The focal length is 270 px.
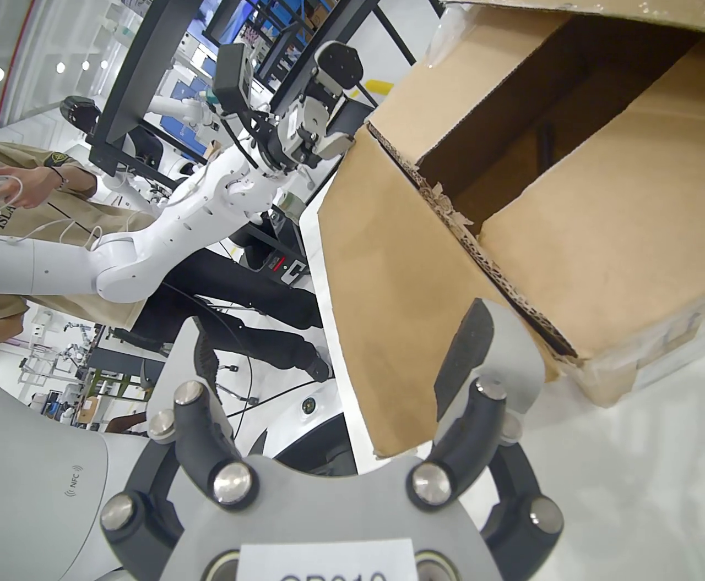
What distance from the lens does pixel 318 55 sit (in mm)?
297

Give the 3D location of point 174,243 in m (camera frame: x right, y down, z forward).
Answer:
(-0.305, -0.100, 0.493)

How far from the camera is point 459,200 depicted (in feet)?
1.137

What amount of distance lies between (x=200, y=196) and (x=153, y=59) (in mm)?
457

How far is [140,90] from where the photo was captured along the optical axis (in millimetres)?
614

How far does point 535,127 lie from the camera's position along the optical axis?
0.983 ft

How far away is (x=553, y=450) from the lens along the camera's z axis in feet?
0.690

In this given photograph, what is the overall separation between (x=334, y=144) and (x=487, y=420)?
329 millimetres

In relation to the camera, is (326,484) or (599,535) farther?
(599,535)

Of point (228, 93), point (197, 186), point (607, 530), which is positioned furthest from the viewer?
point (197, 186)

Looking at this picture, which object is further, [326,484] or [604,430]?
[604,430]

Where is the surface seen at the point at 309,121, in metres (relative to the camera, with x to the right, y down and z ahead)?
(-0.036, -0.217, 0.320)

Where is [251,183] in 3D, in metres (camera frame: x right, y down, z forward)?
(-0.140, -0.180, 0.420)

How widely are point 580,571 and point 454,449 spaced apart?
9.56 inches

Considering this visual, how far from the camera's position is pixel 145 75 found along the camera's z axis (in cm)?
58.3

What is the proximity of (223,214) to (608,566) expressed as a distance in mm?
594

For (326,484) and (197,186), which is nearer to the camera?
(326,484)

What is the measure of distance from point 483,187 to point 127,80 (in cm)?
74.2

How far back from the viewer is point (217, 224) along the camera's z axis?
1.560ft

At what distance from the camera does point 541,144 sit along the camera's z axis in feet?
0.965

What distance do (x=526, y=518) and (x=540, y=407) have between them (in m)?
0.215

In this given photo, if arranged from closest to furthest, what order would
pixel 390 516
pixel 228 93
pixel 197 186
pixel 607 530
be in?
pixel 390 516 < pixel 607 530 < pixel 228 93 < pixel 197 186

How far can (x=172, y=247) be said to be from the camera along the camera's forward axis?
49.8 cm
